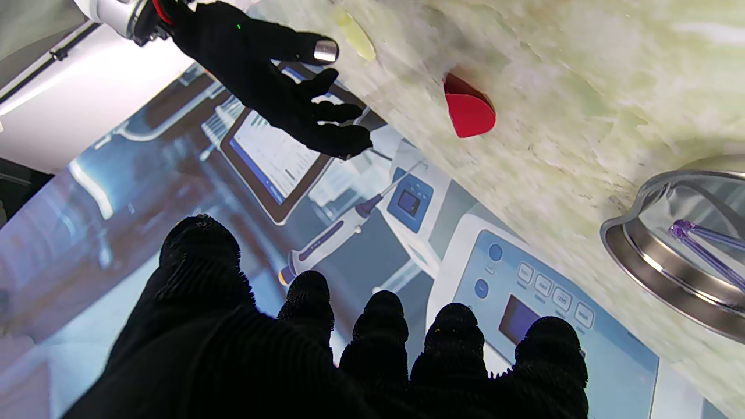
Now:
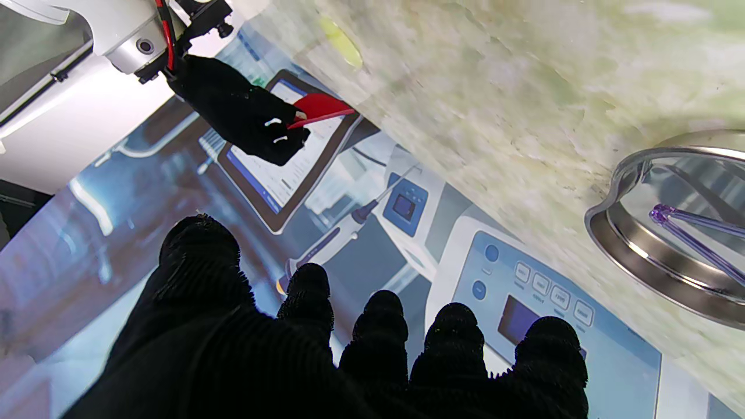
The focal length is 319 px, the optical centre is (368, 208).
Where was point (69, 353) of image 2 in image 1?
[68, 336]
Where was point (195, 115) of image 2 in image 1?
[198, 99]
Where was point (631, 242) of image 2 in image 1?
[645, 254]
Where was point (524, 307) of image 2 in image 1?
[525, 307]
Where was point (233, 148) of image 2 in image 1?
[236, 134]
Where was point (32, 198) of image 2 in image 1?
[28, 176]
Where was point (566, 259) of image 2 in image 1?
[571, 262]
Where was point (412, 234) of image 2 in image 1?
[416, 230]
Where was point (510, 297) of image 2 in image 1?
[512, 296]
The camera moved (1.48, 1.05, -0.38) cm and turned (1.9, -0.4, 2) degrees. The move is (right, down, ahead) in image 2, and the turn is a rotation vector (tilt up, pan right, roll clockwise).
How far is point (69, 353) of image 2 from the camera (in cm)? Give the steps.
Match in image 1: (68, 336)
Lens distortion: small
Corrected for the turn = (68, 336) rotated by (-1.9, 0.4, -2) degrees = (73, 358)
Disparity in y = 358 - 353 = 5 px, too small to triangulate
Depth by eye ≈ 81.8 cm
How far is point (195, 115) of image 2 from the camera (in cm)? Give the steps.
Match in image 1: (198, 99)
Lens distortion: small
Corrected for the turn = (198, 99) rotated by (-1.9, 0.4, -2) degrees = (199, 117)
Disparity in x = 199 - 195 = 4 px, too small to triangulate
Depth by eye ≈ 105.5 cm
